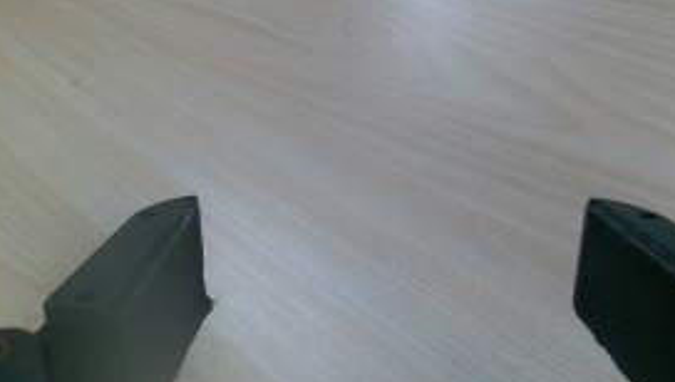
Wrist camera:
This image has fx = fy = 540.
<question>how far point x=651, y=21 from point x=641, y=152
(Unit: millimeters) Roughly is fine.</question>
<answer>74</answer>
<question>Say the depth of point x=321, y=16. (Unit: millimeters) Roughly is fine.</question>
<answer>260</answer>
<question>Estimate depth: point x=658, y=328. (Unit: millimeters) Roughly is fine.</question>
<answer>75</answer>
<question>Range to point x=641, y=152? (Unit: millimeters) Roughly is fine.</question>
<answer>180</answer>
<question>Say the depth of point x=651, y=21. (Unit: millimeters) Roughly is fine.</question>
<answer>219</answer>
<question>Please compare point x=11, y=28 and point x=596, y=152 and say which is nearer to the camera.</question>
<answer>point x=596, y=152</answer>
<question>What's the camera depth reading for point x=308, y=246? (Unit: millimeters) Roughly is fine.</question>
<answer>179</answer>
